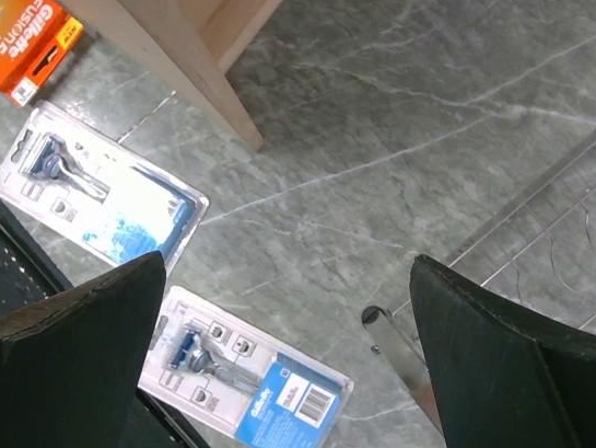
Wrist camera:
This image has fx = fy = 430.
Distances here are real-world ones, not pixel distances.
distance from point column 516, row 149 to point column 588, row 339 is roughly 0.374 meters
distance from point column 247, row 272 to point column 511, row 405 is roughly 0.348 meters
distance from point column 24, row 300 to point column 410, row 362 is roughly 0.368 meters
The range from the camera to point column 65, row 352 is 0.089 meters.
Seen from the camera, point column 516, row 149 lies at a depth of 0.404 meters.
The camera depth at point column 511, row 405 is 0.078 meters.
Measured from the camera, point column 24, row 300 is 0.420 meters away.
